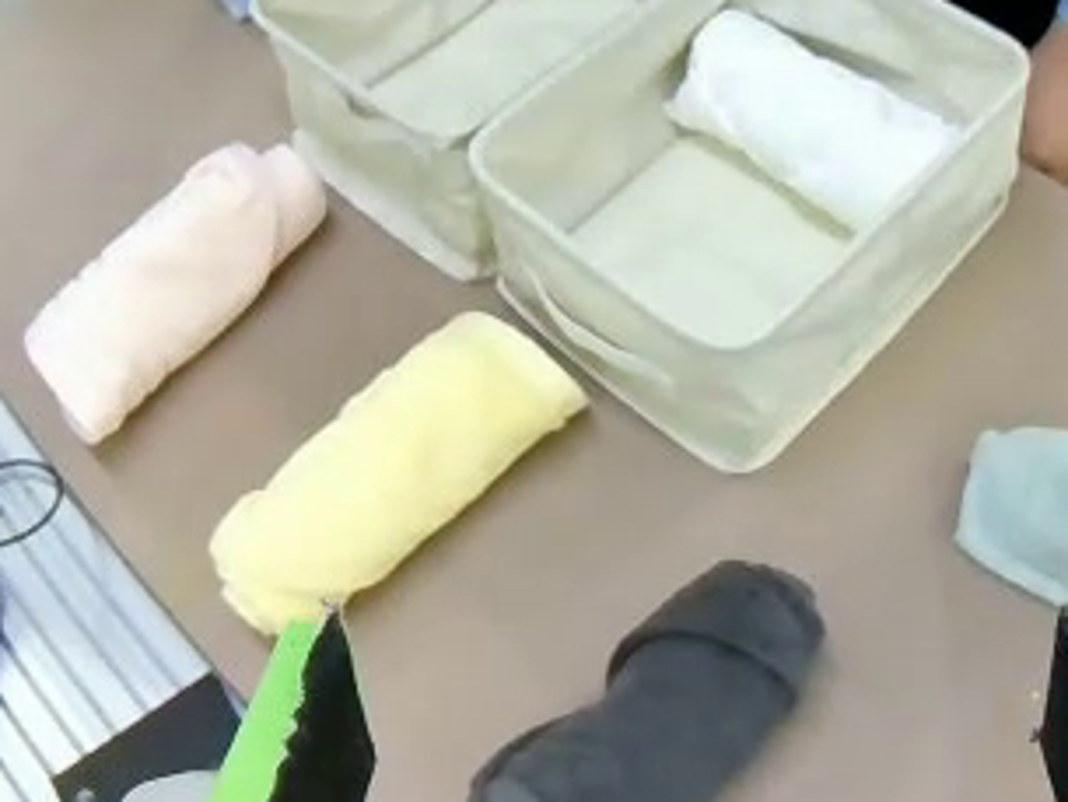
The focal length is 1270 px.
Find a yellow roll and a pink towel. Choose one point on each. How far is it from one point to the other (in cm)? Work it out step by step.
Yellow roll: at (425, 439), depth ≈ 67.7 cm
Pink towel: at (194, 264), depth ≈ 76.1 cm
Offset in the image plane ≈ 19.8 cm
Depth offset = 76.1 − 67.7 = 8.4 cm
Straight-line distance = √(offset in the image plane² + depth offset²) = √(19.8² + 8.4²) = 21.5 cm
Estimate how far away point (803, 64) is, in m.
0.801
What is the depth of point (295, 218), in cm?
80.9
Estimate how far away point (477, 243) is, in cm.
79.3
